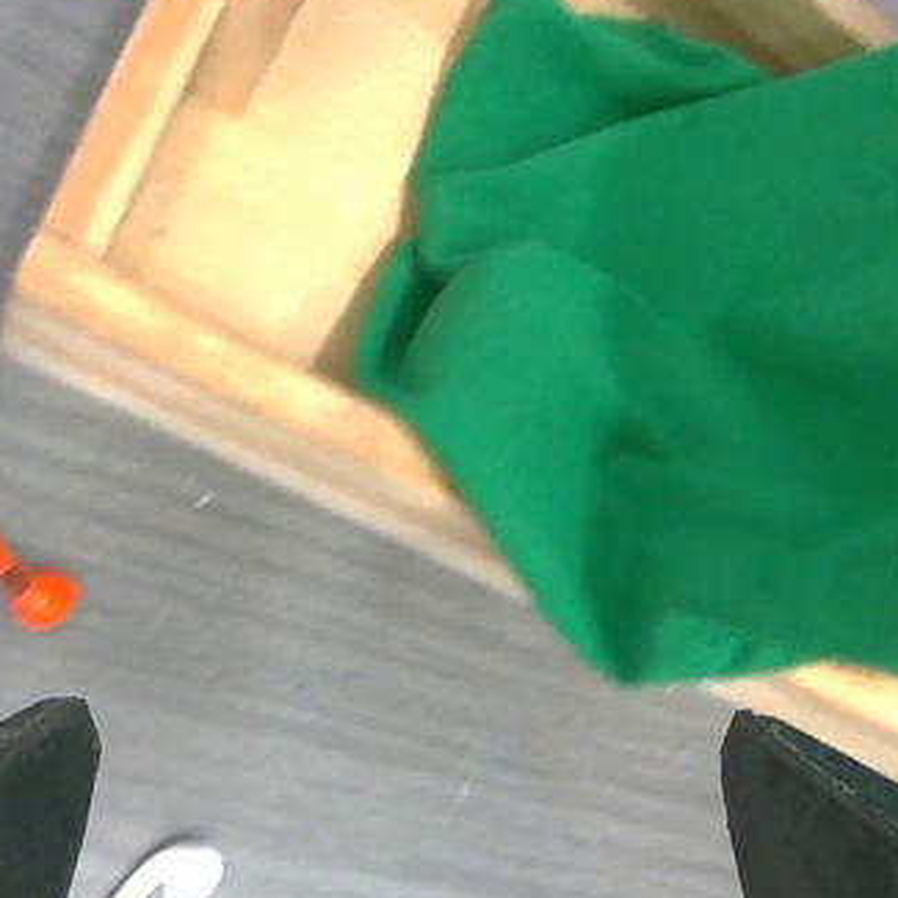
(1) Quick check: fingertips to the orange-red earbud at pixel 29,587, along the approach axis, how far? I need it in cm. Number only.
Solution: 10.1
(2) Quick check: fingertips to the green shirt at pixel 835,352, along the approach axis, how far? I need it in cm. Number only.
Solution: 15.2
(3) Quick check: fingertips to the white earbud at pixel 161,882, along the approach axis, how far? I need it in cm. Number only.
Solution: 4.8
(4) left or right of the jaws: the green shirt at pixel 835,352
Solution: right
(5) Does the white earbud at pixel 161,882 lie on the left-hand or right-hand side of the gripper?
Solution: left
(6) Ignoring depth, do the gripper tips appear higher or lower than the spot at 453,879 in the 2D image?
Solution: higher
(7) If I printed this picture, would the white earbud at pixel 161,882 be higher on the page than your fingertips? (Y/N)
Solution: N
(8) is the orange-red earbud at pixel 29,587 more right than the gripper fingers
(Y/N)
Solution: N
